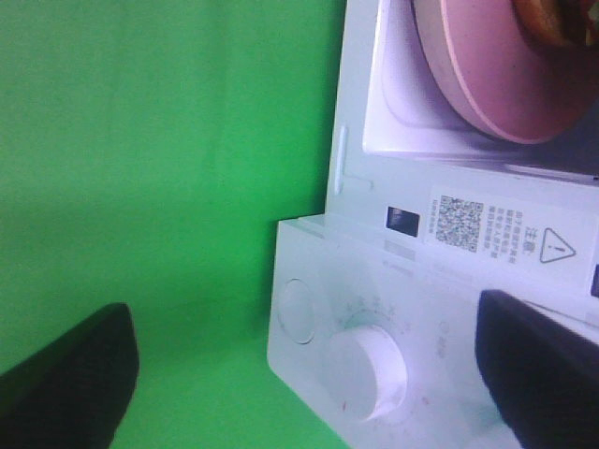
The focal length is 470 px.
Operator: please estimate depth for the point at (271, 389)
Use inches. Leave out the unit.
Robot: 12.3
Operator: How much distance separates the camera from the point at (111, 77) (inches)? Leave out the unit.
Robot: 8.4
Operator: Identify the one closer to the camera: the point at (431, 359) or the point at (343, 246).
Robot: point at (431, 359)
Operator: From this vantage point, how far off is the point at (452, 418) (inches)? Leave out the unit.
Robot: 6.4
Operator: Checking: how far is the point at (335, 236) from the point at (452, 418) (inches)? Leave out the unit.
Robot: 3.6
